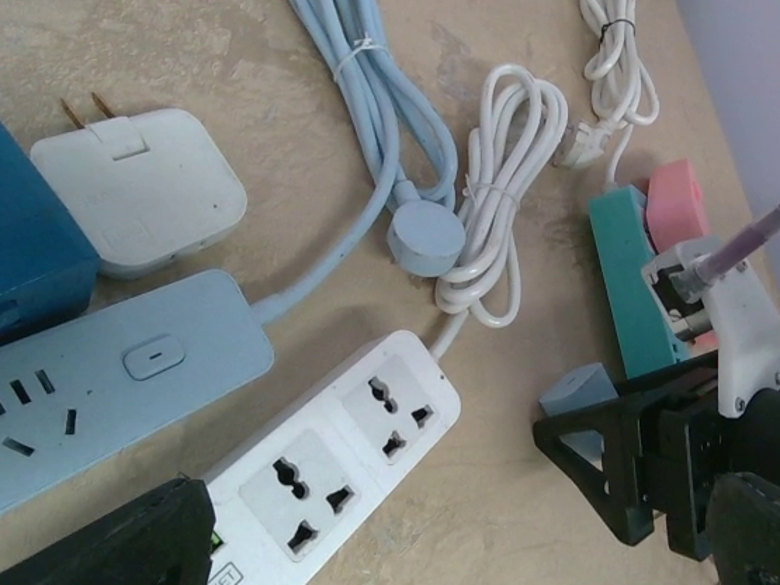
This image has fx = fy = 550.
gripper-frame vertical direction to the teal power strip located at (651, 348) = down
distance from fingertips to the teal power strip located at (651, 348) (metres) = 0.275
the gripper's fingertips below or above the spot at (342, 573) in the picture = above
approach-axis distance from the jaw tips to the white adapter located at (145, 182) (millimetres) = 135
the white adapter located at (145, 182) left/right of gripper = left
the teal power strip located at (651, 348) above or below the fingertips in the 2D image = above
